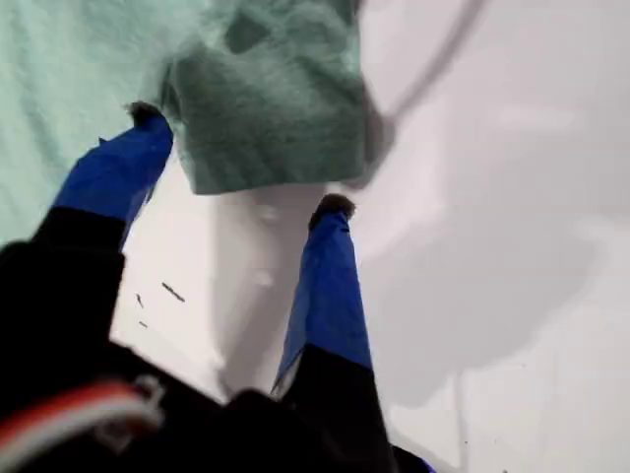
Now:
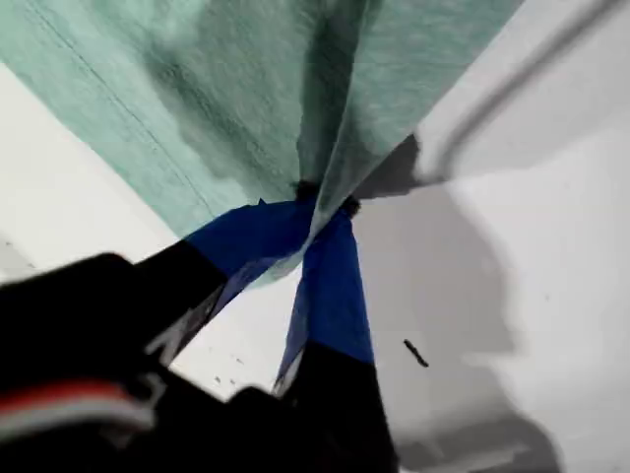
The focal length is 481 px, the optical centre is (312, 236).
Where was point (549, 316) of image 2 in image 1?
[208, 203]
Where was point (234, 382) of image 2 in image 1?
hidden
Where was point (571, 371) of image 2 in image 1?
[252, 245]
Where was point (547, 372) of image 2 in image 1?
[242, 252]
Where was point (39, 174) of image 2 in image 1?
out of view
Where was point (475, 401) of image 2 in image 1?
[227, 301]
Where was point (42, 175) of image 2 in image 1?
out of view
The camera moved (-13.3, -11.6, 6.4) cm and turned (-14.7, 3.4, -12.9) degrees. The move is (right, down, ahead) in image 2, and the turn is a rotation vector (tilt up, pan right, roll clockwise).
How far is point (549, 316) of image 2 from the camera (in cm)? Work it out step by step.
In image 1: (208, 203)
Lens distortion: small
Corrected for the turn = (208, 203) rotated by (14.7, -3.4, 12.9) degrees = (196, 45)
Disparity in x = 196 - 549 = -353 px
Pixels from centre = 196 - 312 = -116 px
Depth = (focal length * move right - pixels from centre * move ahead) / disparity = (481 * (-13.3) - (-116) * 6.4) / (-353) = (-6397.3 - (-742.4)) / (-353) = -5654.9 / (-353) = 16.0 cm
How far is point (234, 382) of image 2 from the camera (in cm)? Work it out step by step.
In image 1: hidden, so can't triangulate
Depth by eye: about 26.2 cm
